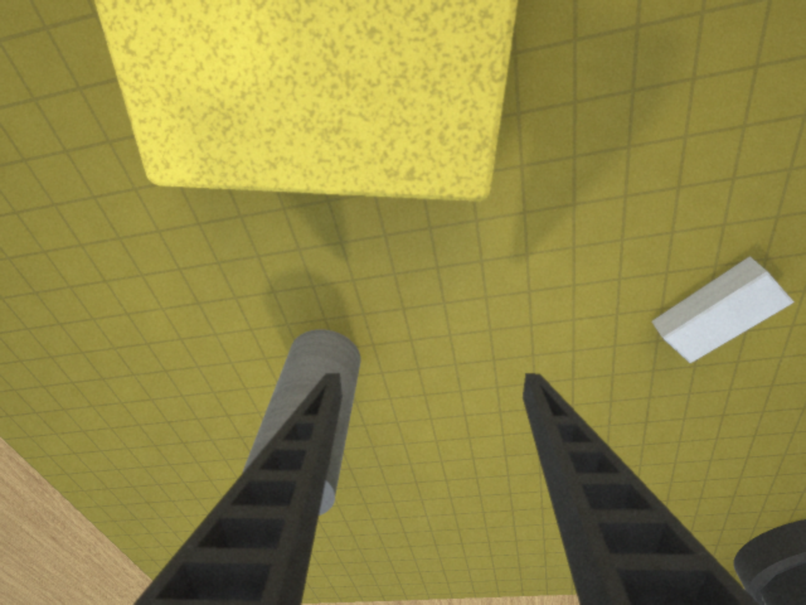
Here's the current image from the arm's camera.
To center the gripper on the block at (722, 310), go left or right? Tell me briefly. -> Right, that's it.
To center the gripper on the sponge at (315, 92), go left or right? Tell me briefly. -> Left, that's it.
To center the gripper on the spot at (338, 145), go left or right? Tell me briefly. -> Left, that's it.
